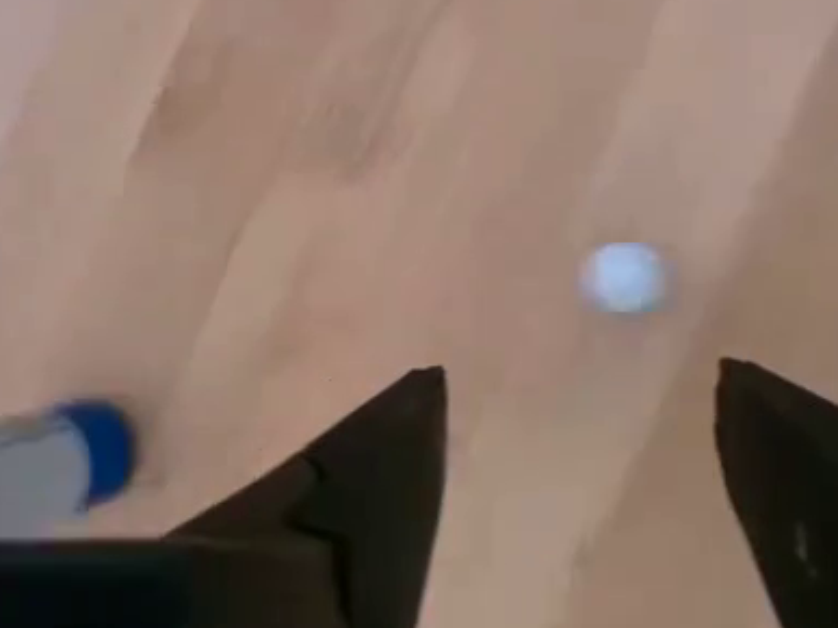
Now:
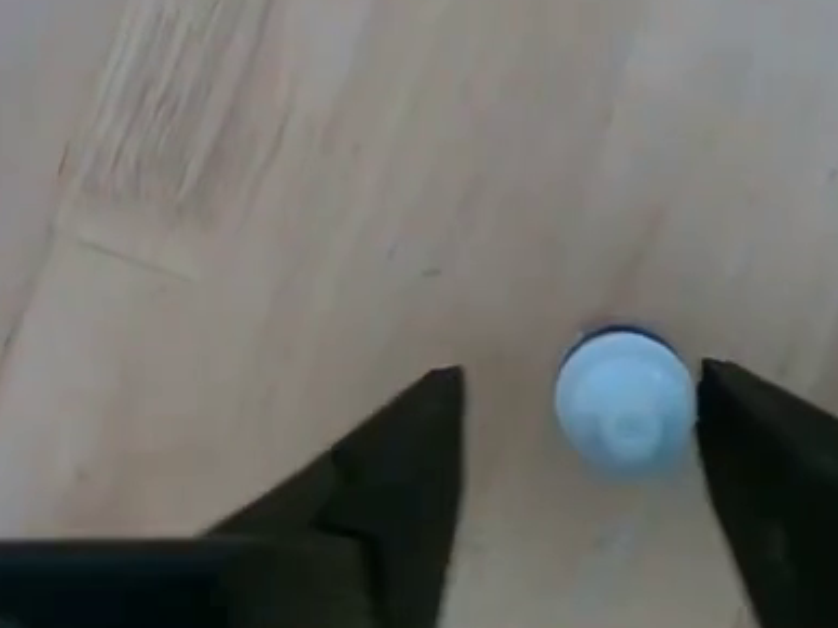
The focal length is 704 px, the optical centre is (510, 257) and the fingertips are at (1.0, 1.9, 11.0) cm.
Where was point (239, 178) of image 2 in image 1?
[391, 150]
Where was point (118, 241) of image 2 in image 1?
[314, 184]
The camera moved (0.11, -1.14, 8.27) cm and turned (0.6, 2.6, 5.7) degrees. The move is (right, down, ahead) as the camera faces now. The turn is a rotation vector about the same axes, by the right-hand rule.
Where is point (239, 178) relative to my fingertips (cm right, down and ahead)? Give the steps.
Match in image 1: (391, 150)
Lens distortion: small
With the camera's turn undone = (391, 150) rotated by (-0.6, -2.6, -5.7) degrees = (348, 171)
Parallax in x = 348 - 239 = 109 px
Pixels from centre = 348 - 510 = -162 px
Depth = (focal length * move right - pixels from centre * move ahead) / parallax = (704 * 0.11 - (-162) * 8.27) / 109 = (77.44 - (-1339.74)) / 109 = 1417.18 / 109 = 13.0 cm
Right of the camera = (x - centre x) * depth / focal length = (239 - 510) * 13.0 / 704 = -5.0 cm
Down from the camera = (y - centre y) * depth / focal length = (178 - 257) * 13.0 / 704 = -1.5 cm
Offset = (right, down, depth) - fingertips = (-5.0, -1.5, 13.0) - (1.0, 1.9, 11.0) = (-6.0, -3.4, 2.0) cm
Would the fingertips close on that exact spot? no
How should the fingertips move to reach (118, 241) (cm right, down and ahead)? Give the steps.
Match in image 1: (314, 184)
Lens distortion: small
With the camera's turn undone = (314, 184) rotated by (-0.6, -2.6, -5.7) degrees = (273, 212)
Parallax in x = 273 - 118 = 155 px
Pixels from centre = 273 - 510 = -237 px
Depth = (focal length * move right - pixels from centre * move ahead) / parallax = (704 * 0.11 - (-237) * 8.27) / 155 = (77.44 - (-1959.99)) / 155 = 2037.43 / 155 = 13.1 cm
Right of the camera = (x - centre x) * depth / focal length = (118 - 510) * 13.1 / 704 = -7.3 cm
Down from the camera = (y - centre y) * depth / focal length = (241 - 257) * 13.1 / 704 = -0.3 cm
Offset = (right, down, depth) - fingertips = (-7.3, -0.3, 13.1) - (1.0, 1.9, 11.0) = (-8.3, -2.2, 2.1) cm
Would the fingertips close on that exact spot? no
